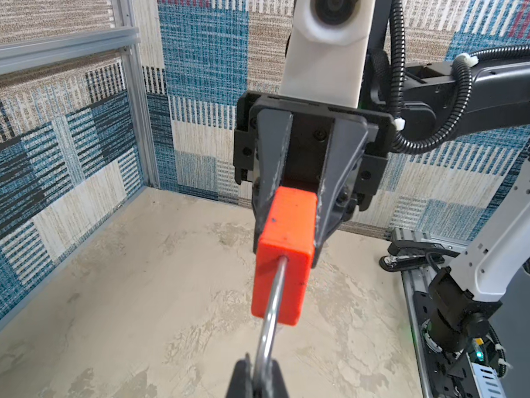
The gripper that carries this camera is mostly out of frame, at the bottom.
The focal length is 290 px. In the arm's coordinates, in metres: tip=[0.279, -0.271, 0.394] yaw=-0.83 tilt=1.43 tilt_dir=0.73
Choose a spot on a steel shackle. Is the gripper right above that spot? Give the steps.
Steel shackle: pixel (271, 319)
Spot straight below the gripper: (257, 379)
Offset right in the picture ≈ 0.004 m
Offset up in the picture ≈ 0.010 m
Picture right, in the arm's axes = (cos(yaw), sin(yaw)) = (cos(-0.83), sin(-0.83)) = (0.675, -0.738)
Picture up, in the arm's axes = (-sin(yaw), cos(yaw)) = (0.738, 0.675)
Move = offset right × picture right + offset up × picture up = 0.004 × (0.675, -0.738) + 0.010 × (0.738, 0.675) = (0.010, 0.004) m
Goal = tip + move = (0.279, -0.271) + (0.010, 0.004) = (0.289, -0.267) m
Distance to move = √(0.010² + 0.004²) = 0.011 m
Lined up (within 0.02 m)? 0.011 < 0.02, so yes
